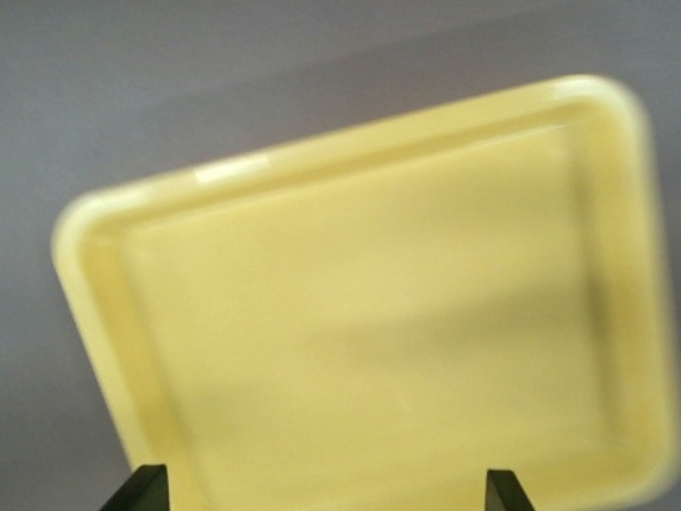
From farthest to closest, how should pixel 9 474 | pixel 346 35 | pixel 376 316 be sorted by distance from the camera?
pixel 9 474 → pixel 376 316 → pixel 346 35

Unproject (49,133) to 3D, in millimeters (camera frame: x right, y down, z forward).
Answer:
(-172, -72, 331)

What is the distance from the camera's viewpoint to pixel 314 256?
33.8 centimetres

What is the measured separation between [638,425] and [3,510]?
43.4 centimetres

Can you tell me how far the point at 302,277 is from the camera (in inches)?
13.42

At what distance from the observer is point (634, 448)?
0.338m

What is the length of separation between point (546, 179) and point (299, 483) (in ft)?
0.848

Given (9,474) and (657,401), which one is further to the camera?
(9,474)

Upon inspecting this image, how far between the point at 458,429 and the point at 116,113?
0.959ft

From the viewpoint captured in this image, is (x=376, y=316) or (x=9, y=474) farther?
(x=9, y=474)

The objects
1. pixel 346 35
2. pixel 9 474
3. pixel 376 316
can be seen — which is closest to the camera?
pixel 346 35

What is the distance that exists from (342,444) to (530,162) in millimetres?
219

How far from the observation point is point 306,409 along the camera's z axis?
35.6cm

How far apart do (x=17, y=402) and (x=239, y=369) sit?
150 mm

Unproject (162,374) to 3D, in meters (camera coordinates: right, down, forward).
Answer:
(-0.116, 0.078, 0.354)

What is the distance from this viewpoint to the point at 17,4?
0.320m

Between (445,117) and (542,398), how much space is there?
0.195m

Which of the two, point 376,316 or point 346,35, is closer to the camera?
point 346,35

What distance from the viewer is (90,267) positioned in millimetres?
321

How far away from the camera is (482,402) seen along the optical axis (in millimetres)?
351

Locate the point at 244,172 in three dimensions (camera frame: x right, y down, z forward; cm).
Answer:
(-5.3, -4.6, 30.5)

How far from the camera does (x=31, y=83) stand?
32.7 cm

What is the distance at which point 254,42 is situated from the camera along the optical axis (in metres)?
0.319
